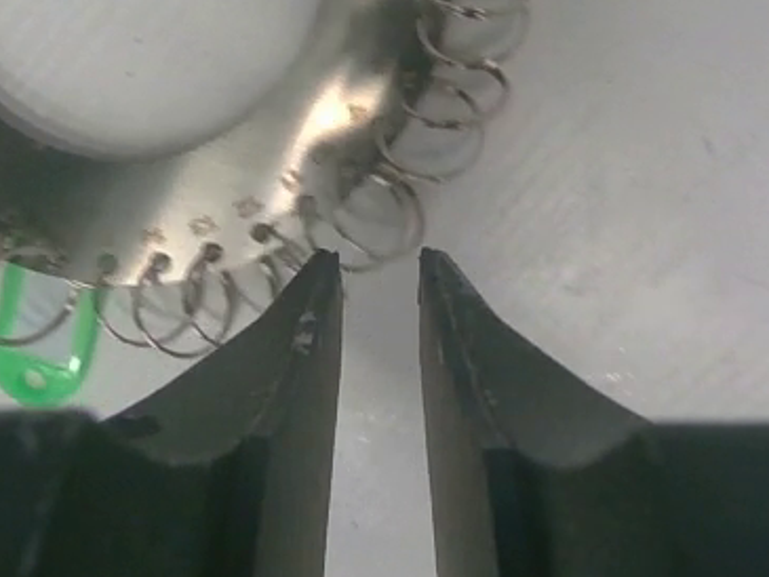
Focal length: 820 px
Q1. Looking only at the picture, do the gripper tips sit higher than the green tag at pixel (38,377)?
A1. yes

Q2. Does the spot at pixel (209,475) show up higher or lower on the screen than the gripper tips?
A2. lower

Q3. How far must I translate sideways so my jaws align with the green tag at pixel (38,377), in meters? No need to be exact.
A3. left: 0.08

